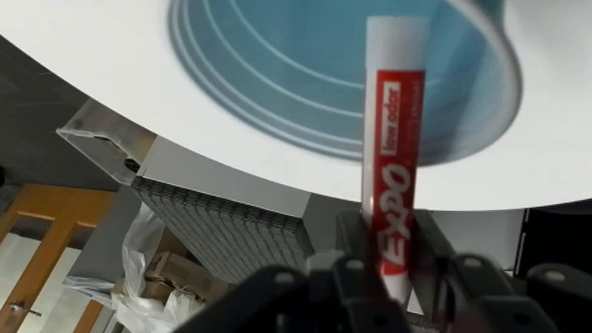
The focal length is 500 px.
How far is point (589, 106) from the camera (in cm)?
28.3
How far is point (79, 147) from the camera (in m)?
2.423
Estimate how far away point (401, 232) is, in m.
0.156
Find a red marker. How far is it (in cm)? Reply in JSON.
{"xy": [398, 34], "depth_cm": 13.6}
